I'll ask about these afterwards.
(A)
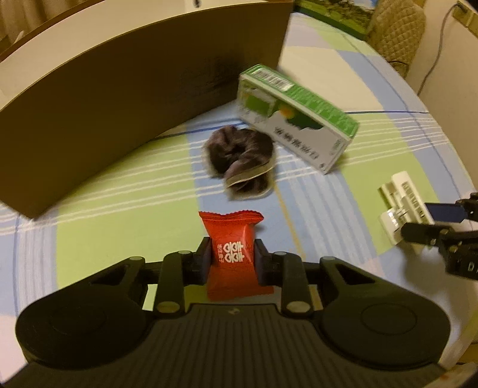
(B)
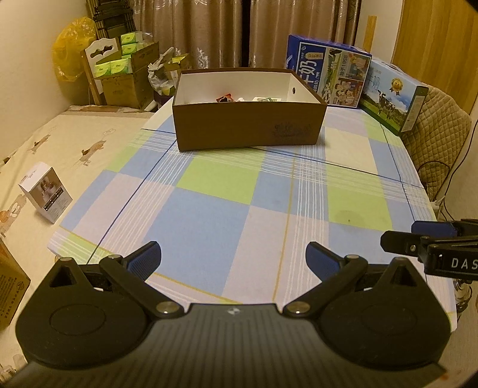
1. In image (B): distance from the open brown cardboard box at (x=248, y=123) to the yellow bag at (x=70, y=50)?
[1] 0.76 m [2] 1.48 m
[2]
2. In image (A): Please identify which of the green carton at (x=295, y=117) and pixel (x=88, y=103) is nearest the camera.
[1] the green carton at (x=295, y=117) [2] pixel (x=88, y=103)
[2]
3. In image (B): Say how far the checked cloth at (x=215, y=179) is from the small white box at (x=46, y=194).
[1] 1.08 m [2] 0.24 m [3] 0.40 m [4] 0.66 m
[4]
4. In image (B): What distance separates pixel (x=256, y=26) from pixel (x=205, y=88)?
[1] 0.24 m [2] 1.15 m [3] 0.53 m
[2]
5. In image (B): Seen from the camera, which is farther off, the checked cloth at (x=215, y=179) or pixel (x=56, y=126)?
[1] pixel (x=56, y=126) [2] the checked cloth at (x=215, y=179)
[1]
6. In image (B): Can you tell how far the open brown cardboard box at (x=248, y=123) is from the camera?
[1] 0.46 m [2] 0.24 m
[1]
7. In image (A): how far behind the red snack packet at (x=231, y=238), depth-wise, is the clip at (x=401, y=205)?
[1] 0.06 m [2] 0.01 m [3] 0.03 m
[3]
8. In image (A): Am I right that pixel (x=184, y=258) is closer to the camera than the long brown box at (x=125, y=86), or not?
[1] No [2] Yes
[2]
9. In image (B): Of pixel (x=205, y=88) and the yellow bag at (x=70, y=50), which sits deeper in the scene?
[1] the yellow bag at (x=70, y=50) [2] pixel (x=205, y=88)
[1]
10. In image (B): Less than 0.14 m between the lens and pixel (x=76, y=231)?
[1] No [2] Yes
[1]
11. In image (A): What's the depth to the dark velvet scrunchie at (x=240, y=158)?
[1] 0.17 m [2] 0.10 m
[1]
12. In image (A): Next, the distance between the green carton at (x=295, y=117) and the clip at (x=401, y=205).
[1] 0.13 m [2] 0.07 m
[1]
